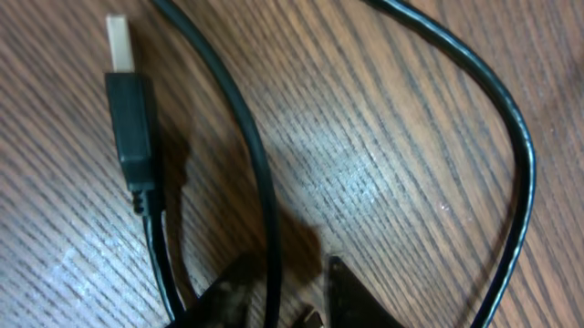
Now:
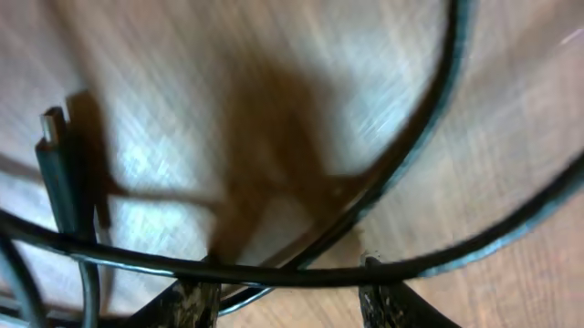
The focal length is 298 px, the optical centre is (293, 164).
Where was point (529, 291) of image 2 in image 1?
out of view
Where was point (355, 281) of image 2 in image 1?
on the gripper
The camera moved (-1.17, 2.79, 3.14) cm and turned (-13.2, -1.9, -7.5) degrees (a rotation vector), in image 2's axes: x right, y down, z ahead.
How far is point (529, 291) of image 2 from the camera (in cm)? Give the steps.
Match in image 1: out of view, so can't triangulate
Estimated depth ≈ 11.9 cm
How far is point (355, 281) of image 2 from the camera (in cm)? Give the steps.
Match in image 1: it moves with the camera, so can't triangulate
Estimated depth ≈ 8.1 cm
